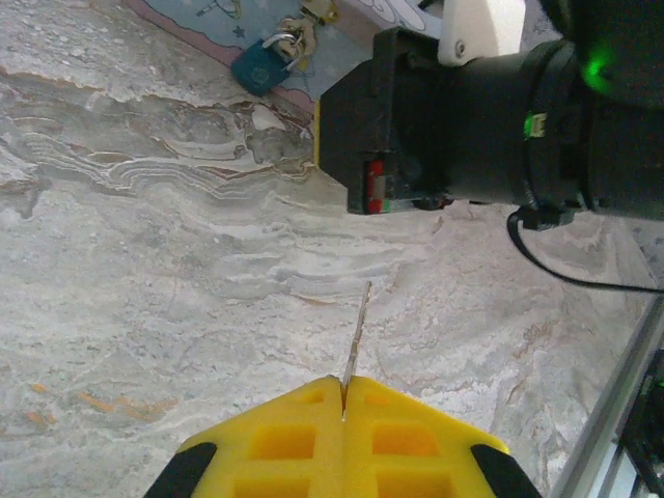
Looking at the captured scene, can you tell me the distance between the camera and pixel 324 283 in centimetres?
22.0

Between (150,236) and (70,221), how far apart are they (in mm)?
30

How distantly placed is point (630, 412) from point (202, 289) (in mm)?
418

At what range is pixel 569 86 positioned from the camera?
0.102 metres

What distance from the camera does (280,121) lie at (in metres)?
0.247

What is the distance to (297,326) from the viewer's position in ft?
0.658

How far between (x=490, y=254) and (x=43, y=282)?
305 mm

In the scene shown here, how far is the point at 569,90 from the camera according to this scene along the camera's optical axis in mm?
102

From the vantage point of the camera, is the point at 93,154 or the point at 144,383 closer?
the point at 144,383

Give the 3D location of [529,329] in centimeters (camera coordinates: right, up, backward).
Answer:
(16.3, -6.6, -33.1)

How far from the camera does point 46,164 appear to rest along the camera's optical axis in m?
0.159

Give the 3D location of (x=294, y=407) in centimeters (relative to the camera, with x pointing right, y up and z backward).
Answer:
(-0.7, -3.0, -7.6)

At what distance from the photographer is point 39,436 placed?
0.420ft

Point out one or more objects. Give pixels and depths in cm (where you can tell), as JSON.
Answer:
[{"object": "pale blue tin", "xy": [330, 64]}, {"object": "key", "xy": [358, 325]}, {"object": "dark-blue padlock", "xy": [260, 70], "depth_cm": 23.7}]

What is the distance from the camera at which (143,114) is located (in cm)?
19.3

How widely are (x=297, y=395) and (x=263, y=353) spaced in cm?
10.8

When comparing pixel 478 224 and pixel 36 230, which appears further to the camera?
pixel 478 224
